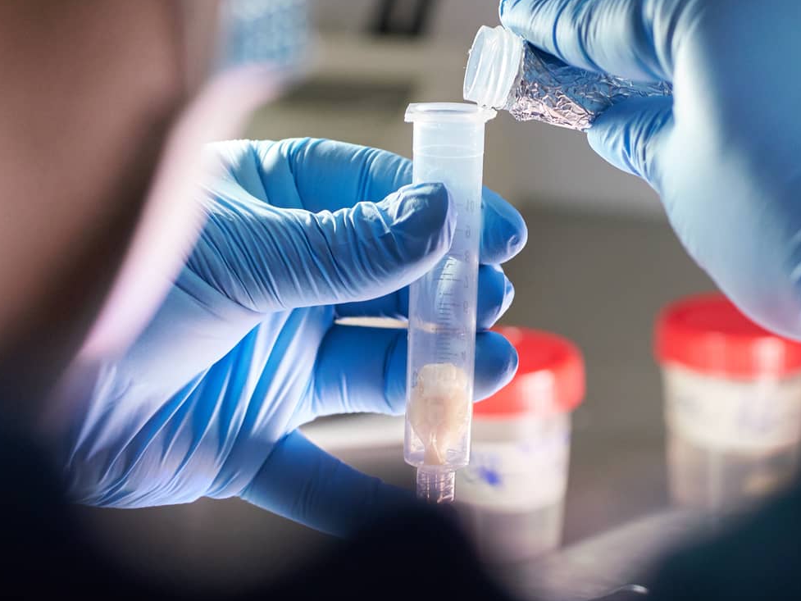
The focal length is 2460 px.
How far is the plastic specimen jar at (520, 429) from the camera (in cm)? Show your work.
Opposite edges: (540, 330), (503, 559)
Physical size ≈ 6.5 cm
Size in pixels = √((540 − 503)² + (559 − 330)²) = 232 px
Depth = focal length × physical size / size in pixels = 2460 × 6.5 / 232 = 68.9 cm
